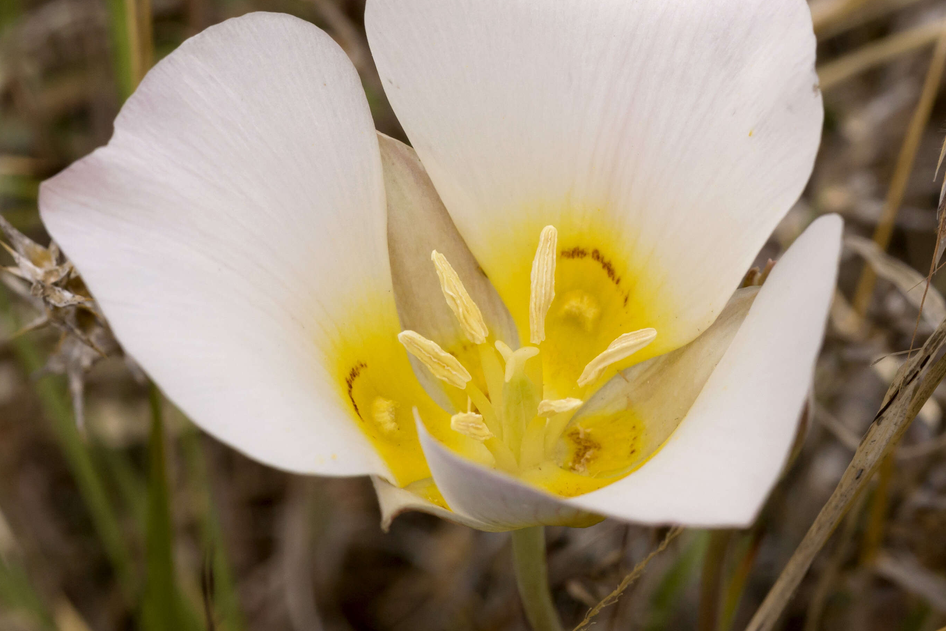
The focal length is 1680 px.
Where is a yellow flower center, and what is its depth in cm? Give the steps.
Location: (518, 381)
Endpoints: (370, 439), (651, 328)
Size in pixels = √((651 - 370)² + (439 - 328)²) = 302 px
Actual size ≈ 2.2 cm
Depth = focal length × actual size / size in pixels = 1680 × 2.2 / 302 = 12.2 cm
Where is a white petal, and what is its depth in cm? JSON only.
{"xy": [603, 81], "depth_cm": 11.6}
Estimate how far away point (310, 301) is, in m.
0.111
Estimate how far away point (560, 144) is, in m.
0.119
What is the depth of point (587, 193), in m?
0.120
